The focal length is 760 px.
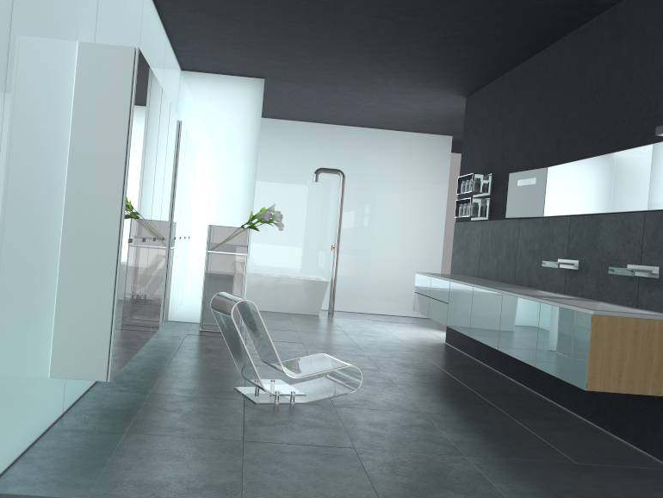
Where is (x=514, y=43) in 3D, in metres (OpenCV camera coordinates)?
(2.04, -2.30, 8.59)

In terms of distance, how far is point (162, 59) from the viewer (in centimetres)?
916

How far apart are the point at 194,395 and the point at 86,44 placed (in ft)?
9.97

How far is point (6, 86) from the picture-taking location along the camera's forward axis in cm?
361

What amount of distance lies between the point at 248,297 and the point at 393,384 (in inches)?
263

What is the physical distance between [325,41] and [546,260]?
3633 mm

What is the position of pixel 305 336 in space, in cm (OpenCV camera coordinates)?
(-38, 127, 1109)

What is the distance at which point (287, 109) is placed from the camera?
14.2 m

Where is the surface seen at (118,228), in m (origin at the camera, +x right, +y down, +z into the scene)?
(-1.41, -0.13, 4.98)

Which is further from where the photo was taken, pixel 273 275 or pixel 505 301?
pixel 273 275

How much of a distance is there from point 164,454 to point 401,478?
1.47 metres

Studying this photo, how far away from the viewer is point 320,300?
564 inches

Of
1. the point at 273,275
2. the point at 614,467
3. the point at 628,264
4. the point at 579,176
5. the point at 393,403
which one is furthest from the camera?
the point at 273,275

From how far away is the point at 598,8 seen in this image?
719cm

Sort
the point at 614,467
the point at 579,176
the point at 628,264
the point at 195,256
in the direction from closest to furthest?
1. the point at 614,467
2. the point at 628,264
3. the point at 579,176
4. the point at 195,256

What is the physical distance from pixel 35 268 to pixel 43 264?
164mm

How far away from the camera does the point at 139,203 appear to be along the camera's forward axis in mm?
5582

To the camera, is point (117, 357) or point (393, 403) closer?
point (117, 357)

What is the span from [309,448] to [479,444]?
1372 mm

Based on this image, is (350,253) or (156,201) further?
(350,253)

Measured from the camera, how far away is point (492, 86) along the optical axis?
34.6ft

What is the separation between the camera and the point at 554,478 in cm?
503

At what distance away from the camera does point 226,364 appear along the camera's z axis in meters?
8.19
